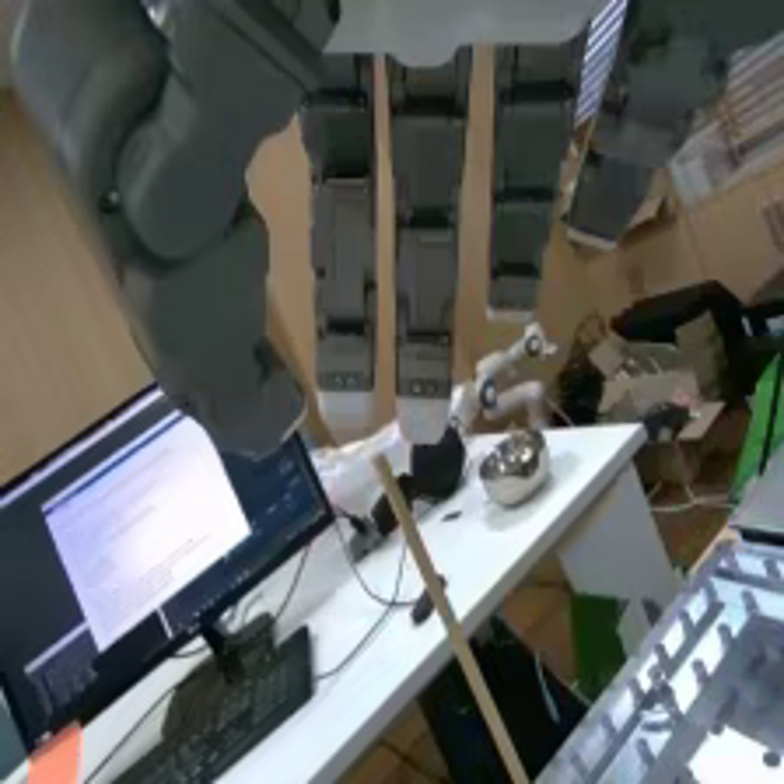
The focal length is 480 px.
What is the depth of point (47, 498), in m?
0.796
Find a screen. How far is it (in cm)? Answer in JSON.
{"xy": [141, 533], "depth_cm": 81.2}
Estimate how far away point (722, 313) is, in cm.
200.6
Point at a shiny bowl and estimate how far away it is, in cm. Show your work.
Location: (512, 467)
Edge pixels: (496, 445), (540, 489)
Size in pixels = sqrt((540 - 496)**2 + (489 - 445)**2) = 62 px
True size ~ 9.2 cm
Distance from the camera = focal length * true size / size in pixels = 480 * 9.2 / 62 = 71.2 cm
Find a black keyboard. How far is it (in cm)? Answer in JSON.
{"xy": [218, 715], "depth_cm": 68.9}
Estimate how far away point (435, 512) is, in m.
0.871
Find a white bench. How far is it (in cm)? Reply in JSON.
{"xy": [376, 656], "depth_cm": 60.9}
